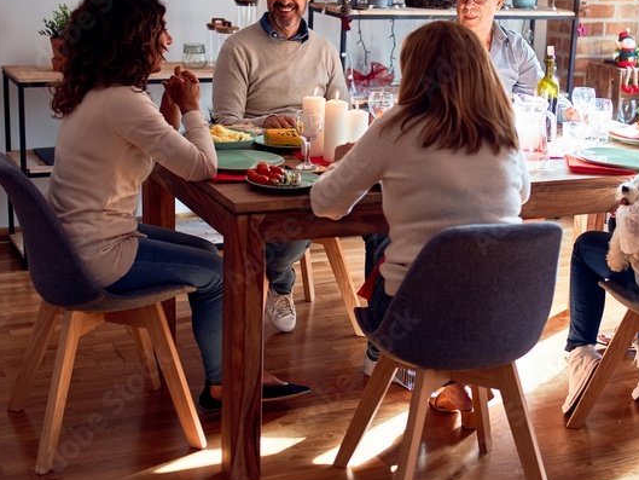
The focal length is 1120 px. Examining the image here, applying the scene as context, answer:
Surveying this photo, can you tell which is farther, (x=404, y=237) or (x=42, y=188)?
(x=42, y=188)

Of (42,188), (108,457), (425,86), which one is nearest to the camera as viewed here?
(425,86)

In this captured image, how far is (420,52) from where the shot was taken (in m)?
2.48

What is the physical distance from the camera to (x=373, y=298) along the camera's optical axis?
270 cm

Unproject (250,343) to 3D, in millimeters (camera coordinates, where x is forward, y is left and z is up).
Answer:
(2751, 166, -252)

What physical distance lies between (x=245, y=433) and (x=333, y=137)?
2.67 ft

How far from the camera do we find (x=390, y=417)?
10.5 feet

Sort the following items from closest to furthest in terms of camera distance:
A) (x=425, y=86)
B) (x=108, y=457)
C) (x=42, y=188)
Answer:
(x=425, y=86) → (x=108, y=457) → (x=42, y=188)

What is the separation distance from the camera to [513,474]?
286 centimetres

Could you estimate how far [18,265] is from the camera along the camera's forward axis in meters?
4.43

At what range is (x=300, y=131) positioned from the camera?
3.13m

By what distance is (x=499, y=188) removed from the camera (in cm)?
251

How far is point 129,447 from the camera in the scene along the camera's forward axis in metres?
2.98

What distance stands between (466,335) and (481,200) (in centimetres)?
31

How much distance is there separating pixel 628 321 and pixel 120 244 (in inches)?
52.9

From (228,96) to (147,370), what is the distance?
99cm

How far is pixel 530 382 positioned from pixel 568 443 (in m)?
0.42

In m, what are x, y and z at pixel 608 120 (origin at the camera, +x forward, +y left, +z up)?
(3.34, -0.87, 0.36)

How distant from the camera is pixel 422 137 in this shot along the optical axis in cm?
244

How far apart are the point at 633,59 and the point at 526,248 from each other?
3.05 meters

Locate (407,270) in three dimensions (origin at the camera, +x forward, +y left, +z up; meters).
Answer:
(2.43, -0.19, -0.07)

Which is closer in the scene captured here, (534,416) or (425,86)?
(425,86)

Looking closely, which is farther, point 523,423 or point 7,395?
point 7,395
